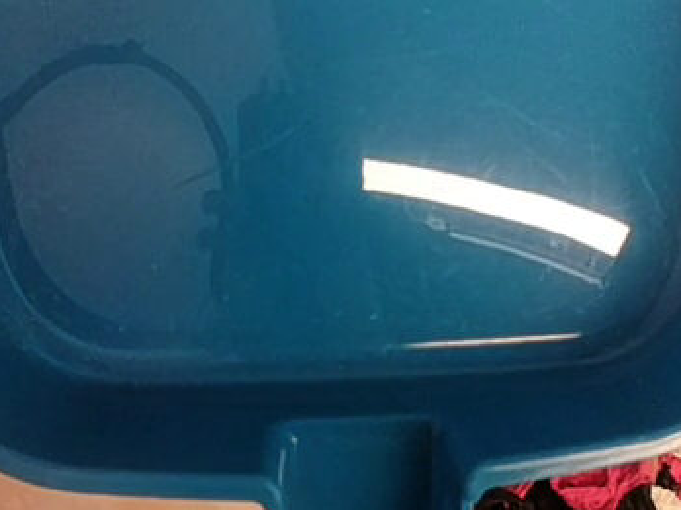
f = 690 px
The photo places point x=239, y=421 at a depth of 0.074 m.
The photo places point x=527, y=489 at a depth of 0.330 m.
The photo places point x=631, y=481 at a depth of 0.309 m.
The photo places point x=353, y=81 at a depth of 0.086 m.
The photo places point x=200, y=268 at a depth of 0.086 m.
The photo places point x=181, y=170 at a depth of 0.085 m.
